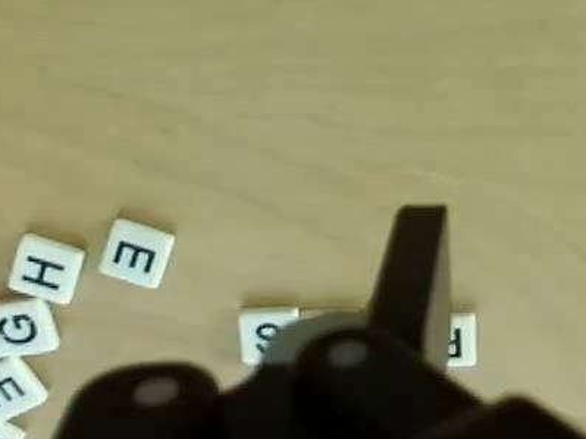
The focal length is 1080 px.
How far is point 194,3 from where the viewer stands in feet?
1.05

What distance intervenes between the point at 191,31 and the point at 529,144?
0.346 feet

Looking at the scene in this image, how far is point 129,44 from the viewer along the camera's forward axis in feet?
1.08

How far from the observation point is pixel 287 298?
14.17 inches

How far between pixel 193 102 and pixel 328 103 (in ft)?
0.13

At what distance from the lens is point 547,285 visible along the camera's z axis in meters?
0.35

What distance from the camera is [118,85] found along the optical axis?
33.5 cm

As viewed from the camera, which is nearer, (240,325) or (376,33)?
(376,33)

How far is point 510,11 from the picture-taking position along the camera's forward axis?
30.6 cm

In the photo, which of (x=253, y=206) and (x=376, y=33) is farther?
(x=253, y=206)

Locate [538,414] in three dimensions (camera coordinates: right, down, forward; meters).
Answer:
(0.022, 0.018, 0.097)

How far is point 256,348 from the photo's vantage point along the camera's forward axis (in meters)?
0.36

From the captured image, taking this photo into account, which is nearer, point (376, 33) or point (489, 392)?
point (376, 33)

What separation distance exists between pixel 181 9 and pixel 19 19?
4.6 cm

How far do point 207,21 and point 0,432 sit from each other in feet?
0.51

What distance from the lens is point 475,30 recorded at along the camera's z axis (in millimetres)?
310

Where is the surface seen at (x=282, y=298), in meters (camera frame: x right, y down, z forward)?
(-0.002, 0.025, 0.360)

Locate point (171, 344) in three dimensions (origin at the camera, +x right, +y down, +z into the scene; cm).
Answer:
(-3.7, 4.0, 37.2)

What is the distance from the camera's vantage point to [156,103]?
33.6 centimetres

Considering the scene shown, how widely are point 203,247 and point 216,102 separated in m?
0.05

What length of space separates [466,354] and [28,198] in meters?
0.14
